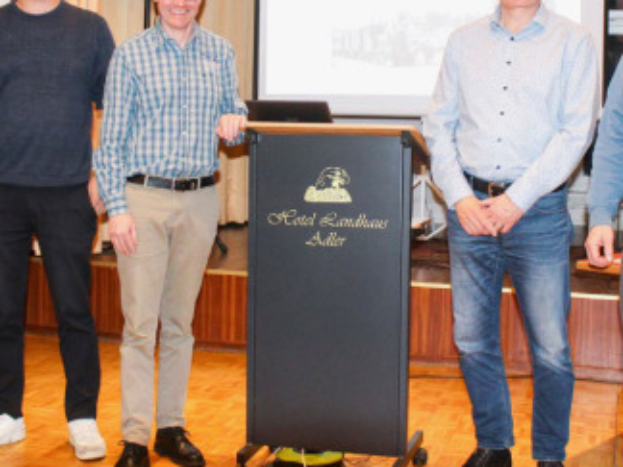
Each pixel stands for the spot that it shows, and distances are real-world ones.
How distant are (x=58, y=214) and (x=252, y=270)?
688 millimetres

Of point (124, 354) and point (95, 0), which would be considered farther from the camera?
point (95, 0)

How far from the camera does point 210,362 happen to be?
17.4ft

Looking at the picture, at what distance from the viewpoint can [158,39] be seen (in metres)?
3.40

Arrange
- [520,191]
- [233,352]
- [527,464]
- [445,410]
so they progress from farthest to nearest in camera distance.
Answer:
[233,352], [445,410], [527,464], [520,191]

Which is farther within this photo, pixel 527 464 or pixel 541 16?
pixel 527 464

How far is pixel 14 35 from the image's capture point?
353cm

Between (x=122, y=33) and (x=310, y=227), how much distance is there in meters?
4.28

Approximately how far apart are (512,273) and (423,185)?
4561 mm

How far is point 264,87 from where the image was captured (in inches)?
295

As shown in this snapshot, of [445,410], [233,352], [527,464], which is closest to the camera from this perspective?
[527,464]

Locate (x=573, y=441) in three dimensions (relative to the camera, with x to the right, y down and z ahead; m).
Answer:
(0.99, 0.79, 4.11)

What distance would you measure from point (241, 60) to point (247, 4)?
0.43 metres

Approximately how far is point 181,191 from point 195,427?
112 centimetres

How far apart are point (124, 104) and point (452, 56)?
41.0 inches

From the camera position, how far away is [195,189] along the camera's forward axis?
3493 millimetres

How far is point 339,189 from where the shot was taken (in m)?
3.35

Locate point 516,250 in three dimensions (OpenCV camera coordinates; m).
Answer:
(0.61, 0.05, 3.23)

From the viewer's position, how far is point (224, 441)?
3.98 meters

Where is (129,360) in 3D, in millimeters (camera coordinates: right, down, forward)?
(-597, 416, 3548)

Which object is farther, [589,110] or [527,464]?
[527,464]

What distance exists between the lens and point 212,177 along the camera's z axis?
3592mm

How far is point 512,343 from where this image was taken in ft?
17.1
